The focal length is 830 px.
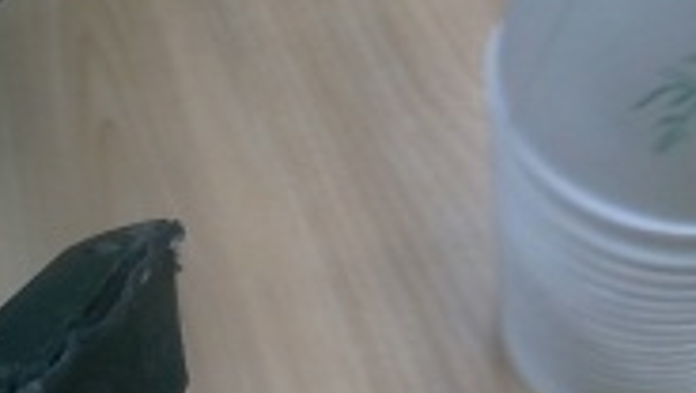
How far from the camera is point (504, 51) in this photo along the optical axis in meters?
0.143

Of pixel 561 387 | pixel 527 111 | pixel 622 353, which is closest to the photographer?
pixel 527 111

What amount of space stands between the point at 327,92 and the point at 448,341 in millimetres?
107

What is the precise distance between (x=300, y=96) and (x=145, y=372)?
0.221 meters

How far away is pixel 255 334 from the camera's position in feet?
0.822

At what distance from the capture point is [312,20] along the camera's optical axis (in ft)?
1.049

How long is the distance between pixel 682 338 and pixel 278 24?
8.22 inches

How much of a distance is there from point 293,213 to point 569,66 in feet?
0.533

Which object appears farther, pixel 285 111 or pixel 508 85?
pixel 285 111

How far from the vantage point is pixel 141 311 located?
84 mm

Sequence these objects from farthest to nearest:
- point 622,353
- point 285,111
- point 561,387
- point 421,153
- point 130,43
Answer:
point 130,43, point 285,111, point 421,153, point 561,387, point 622,353

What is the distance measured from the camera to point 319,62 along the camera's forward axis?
30.8 cm

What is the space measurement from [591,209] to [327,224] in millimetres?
141

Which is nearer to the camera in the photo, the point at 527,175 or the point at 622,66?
the point at 622,66

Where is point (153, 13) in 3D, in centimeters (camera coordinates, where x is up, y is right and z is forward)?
(7.3, -7.7, 33.8)

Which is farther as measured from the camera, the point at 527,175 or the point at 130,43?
the point at 130,43

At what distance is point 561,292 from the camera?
0.164 meters

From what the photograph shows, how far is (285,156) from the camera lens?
0.938ft

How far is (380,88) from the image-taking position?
0.295 metres

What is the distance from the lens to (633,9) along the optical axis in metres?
0.107

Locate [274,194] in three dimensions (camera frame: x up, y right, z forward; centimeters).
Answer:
(0.0, -2.4, 27.8)

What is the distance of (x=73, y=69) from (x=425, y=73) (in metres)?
0.137

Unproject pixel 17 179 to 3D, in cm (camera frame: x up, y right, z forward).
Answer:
(0.6, -11.6, 30.2)
